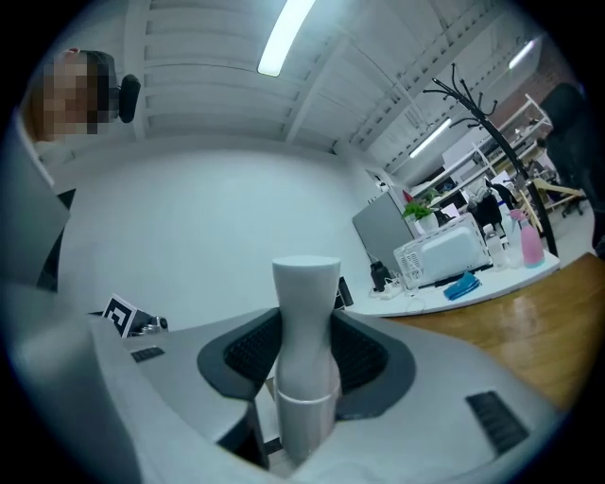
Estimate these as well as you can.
Is pixel (269,154) more in the foreground than pixel (222,292)?
a: No
b: Yes
a
does pixel (196,290) sit further than 4 feet away from the lens
a: No
b: Yes
a
Measure pixel (324,200) to pixel (196,290), straight line.
a: 7.9 feet
b: 4.4 feet
b
From this vantage point, how far off is pixel (324,200)?
a: 2.6 feet
b: 4.8 feet
b
Depth of pixel (330,161) from the viewer?
a: 6.3 feet
b: 3.5 feet
a
